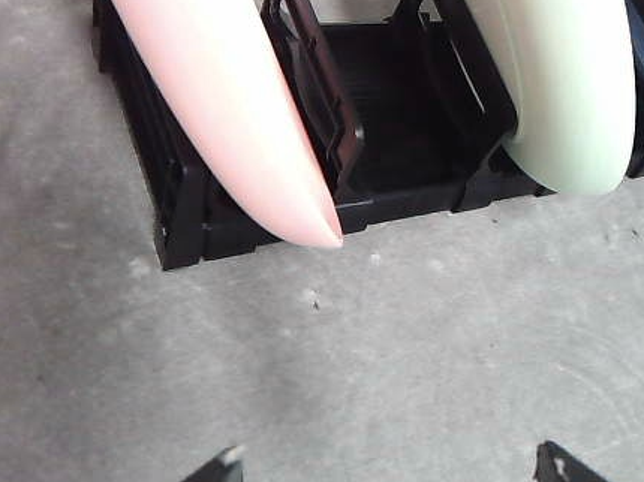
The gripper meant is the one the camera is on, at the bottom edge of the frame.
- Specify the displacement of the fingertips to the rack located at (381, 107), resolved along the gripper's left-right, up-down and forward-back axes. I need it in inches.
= left: 0.3; up: 1.6; forward: 11.2
